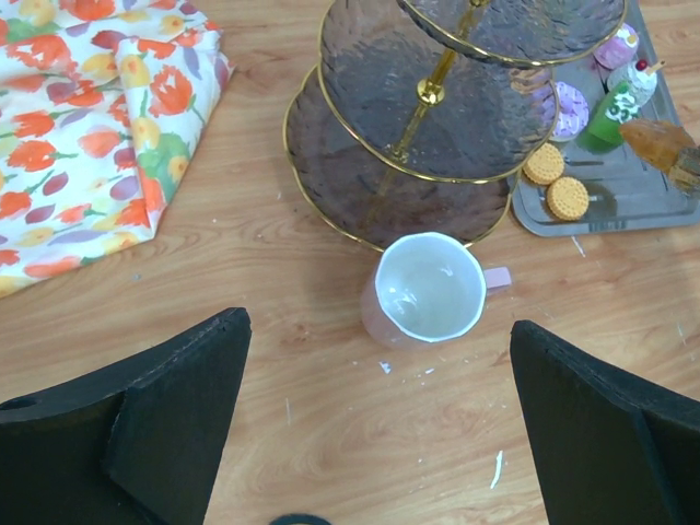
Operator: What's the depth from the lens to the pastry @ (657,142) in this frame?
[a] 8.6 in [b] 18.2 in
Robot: [b]
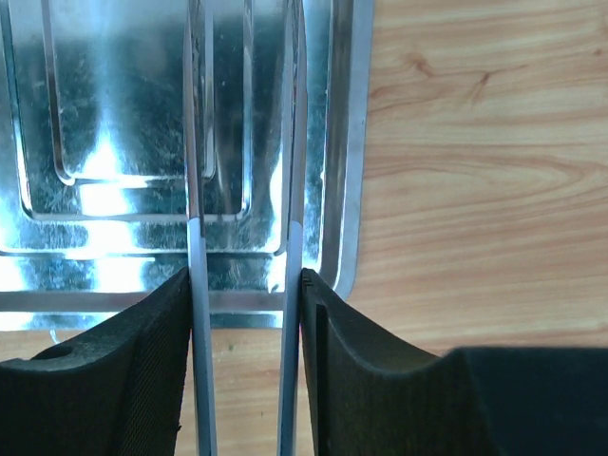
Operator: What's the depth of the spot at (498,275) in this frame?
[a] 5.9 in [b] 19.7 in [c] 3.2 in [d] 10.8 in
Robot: [d]
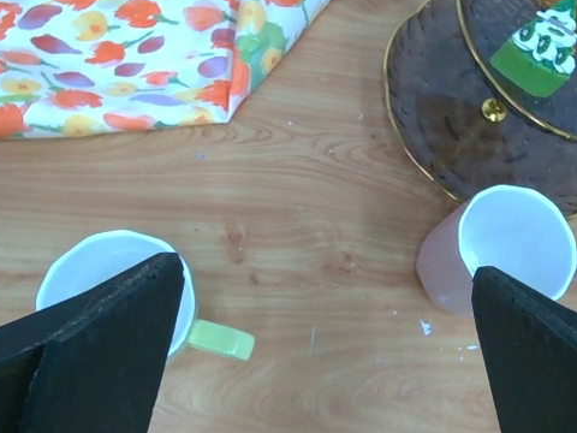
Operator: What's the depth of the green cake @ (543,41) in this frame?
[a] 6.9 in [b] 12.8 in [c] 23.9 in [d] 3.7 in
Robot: [b]
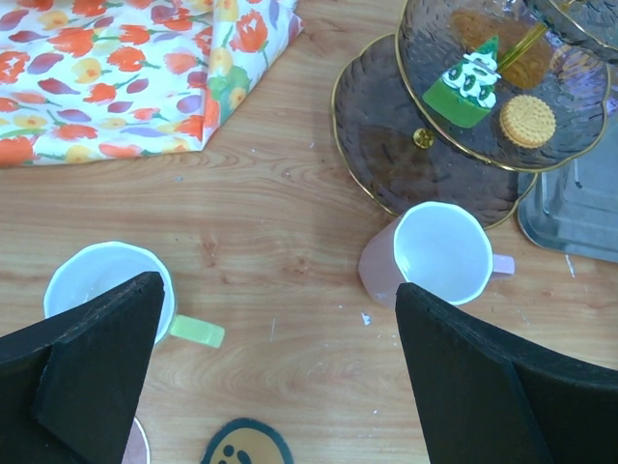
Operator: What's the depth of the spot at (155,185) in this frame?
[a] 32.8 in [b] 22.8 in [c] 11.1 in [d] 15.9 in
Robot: [d]
